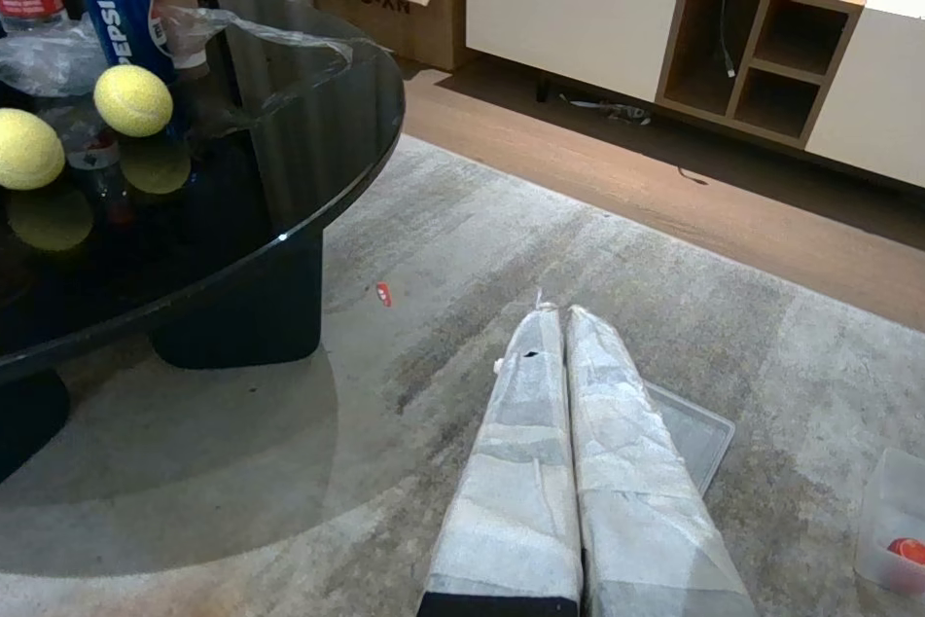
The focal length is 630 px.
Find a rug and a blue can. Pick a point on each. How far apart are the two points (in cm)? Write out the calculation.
Rug: at (213, 526), depth ≈ 79.7 cm
Blue can: at (135, 35), depth ≈ 65.0 cm
Difference in the image plane ≈ 55.2 cm
Depth difference = 79.7 - 65.0 = 14.7 cm
Distance = √(difference in the image plane² + depth difference²) = √(55.2² + 14.7²) = 57.1 cm
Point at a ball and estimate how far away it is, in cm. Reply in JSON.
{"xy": [15, 147], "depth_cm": 51.1}
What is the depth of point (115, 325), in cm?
43.2
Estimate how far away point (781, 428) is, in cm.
96.8
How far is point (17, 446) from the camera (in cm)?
82.5
